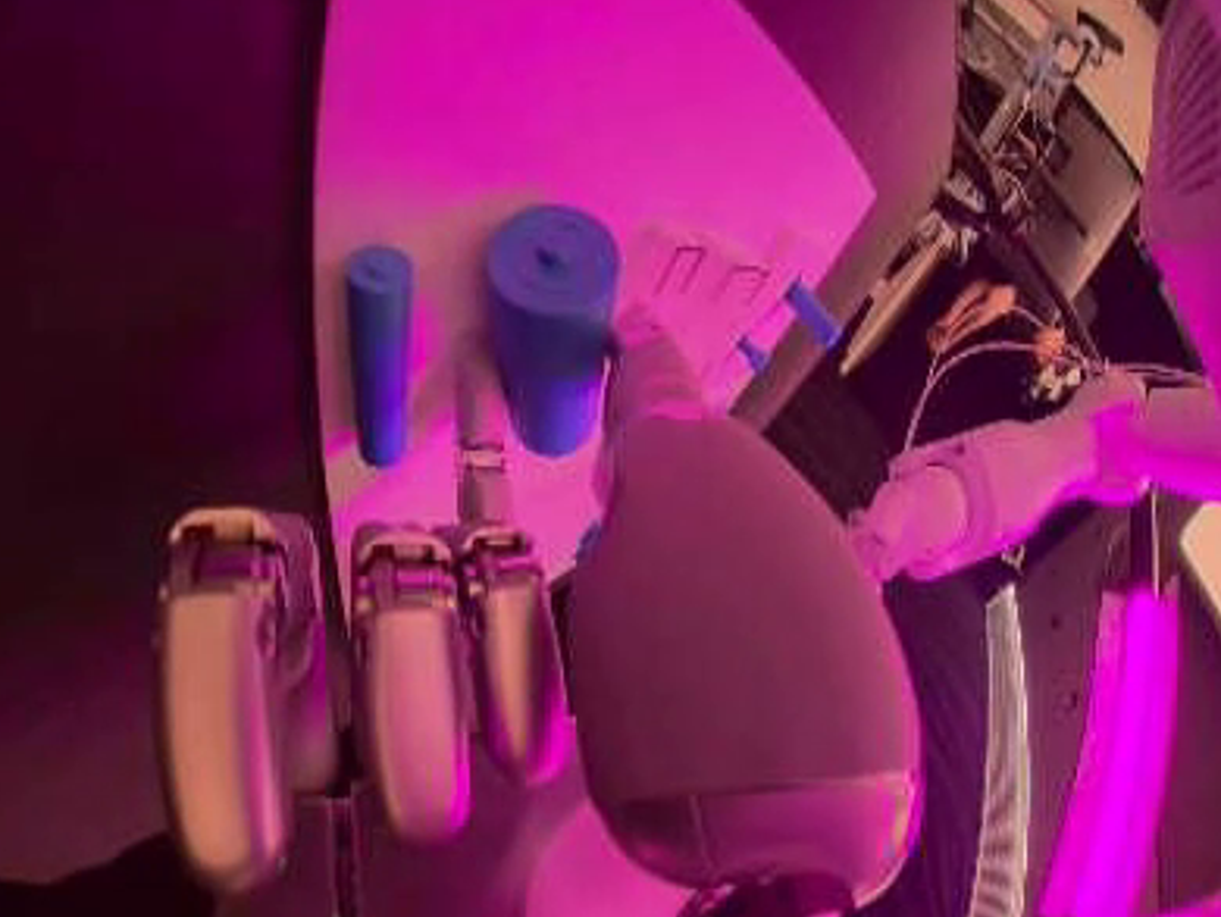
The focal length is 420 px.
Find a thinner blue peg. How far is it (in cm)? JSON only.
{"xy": [377, 348], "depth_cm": 8.4}
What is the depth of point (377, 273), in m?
0.076
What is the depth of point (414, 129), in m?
0.070
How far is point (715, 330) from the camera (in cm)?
18.6
